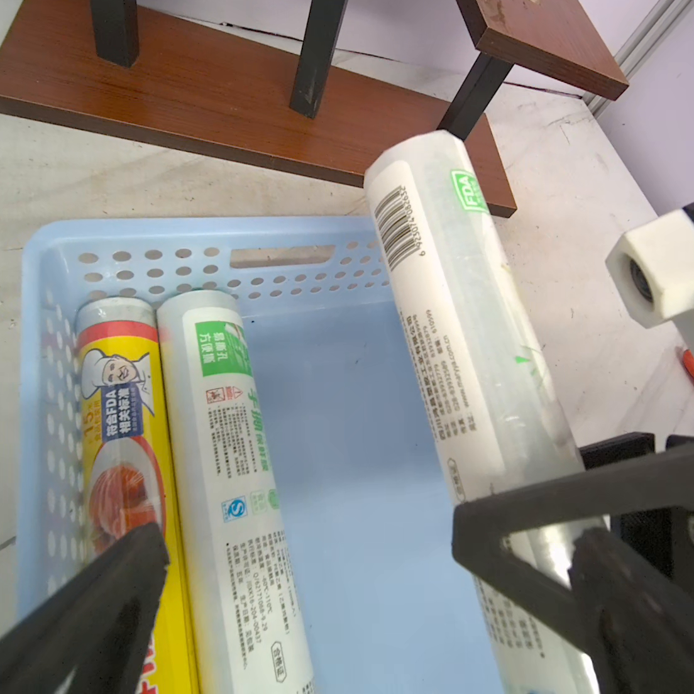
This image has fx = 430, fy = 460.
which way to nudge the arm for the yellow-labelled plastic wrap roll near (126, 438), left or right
Left for the yellow-labelled plastic wrap roll near (126, 438).

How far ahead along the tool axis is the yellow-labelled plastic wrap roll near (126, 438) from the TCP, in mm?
99 mm more.

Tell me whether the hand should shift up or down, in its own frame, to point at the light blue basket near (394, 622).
In the end effector's frame, the vertical direction toward the light blue basket near (394, 622) is down.

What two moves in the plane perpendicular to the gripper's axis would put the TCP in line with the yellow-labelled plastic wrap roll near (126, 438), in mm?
It's 123 mm to the left and 59 mm down in the gripper's frame.

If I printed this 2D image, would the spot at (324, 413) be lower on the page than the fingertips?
No.

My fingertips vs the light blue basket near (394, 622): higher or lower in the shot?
The fingertips are higher in the shot.

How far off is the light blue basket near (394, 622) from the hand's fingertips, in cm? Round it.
19 cm from the fingertips.

